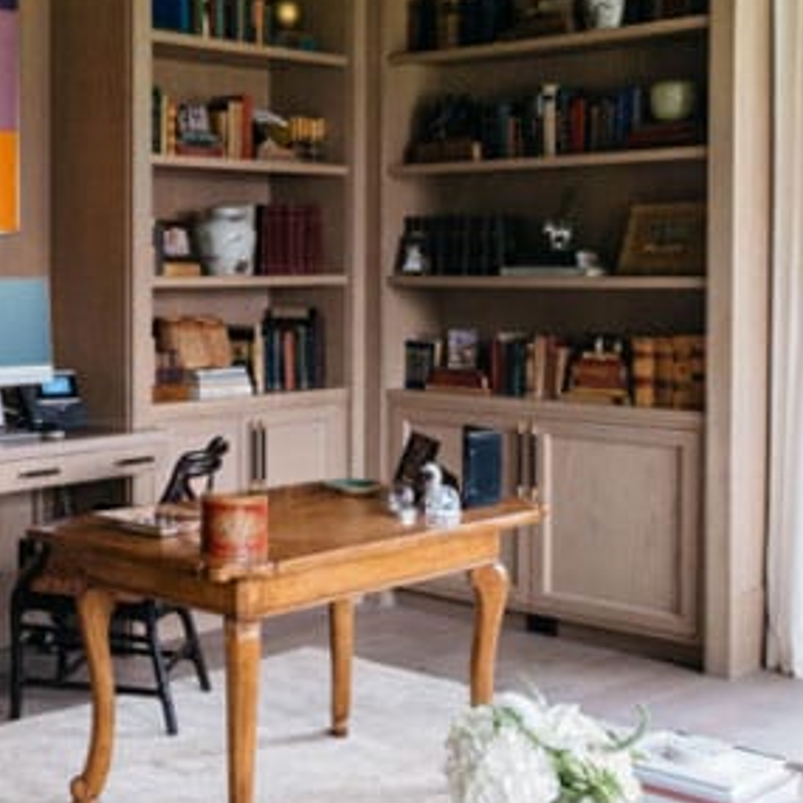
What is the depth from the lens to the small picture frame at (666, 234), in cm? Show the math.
Edges: (619, 238), (705, 238)
Actual size across the line of sight ≈ 29.6 cm
Apparent size = 705 − 619 = 86 px
Focal length ≈ 1550 px
Depth = focal length × actual size / apparent size = 1550 × 29.6 / 86 = 533.5 cm
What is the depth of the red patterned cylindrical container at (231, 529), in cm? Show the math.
Edges: (235, 493), (235, 573)
Actual size across the line of sight ≈ 16.7 cm
Apparent size = 573 − 493 = 80 px
Depth = focal length × actual size / apparent size = 1550 × 16.7 / 80 = 323.6 cm
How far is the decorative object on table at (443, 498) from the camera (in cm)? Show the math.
Edges: (436, 462), (441, 528)
Actual size across the line of sight ≈ 15.6 cm
Apparent size = √((441 − 436)² + (528 − 462)²) = 66 px
Depth = focal length × actual size / apparent size = 1550 × 15.6 / 66 = 366.4 cm
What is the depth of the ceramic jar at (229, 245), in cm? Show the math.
Edges: (224, 205), (224, 277)
Actual size across the line of sight ≈ 26.7 cm
Apparent size = 277 − 205 = 72 px
Depth = focal length × actual size / apparent size = 1550 × 26.7 / 72 = 574.8 cm
